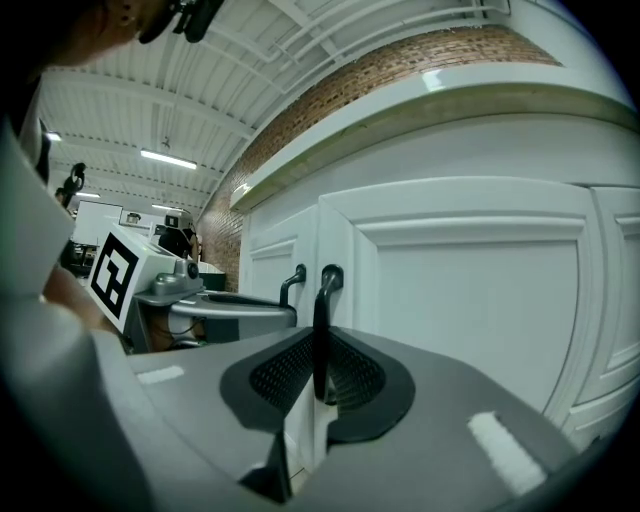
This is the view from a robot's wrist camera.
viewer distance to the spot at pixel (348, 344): 8.2 cm.
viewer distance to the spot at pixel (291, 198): 26.1 cm.
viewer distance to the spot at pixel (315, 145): 17.8 cm.
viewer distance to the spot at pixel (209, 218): 318.5 cm.
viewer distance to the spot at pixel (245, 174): 179.6 cm.
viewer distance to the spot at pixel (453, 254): 10.8 cm.
